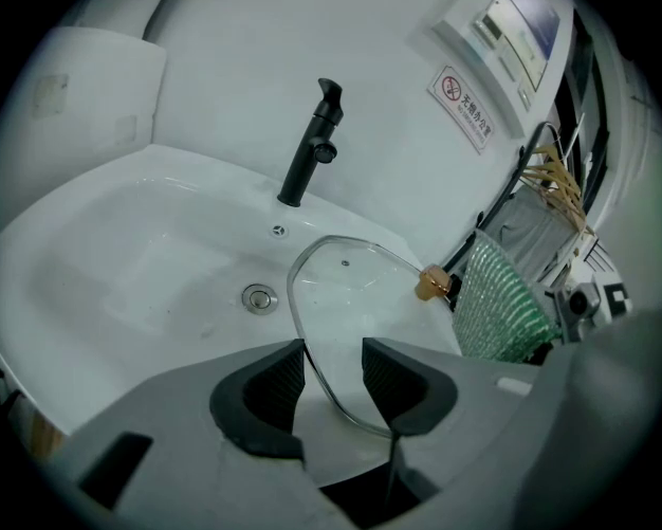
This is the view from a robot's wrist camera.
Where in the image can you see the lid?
(354, 286)

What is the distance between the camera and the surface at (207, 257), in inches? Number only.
10.0

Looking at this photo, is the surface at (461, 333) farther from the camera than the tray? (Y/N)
not in view

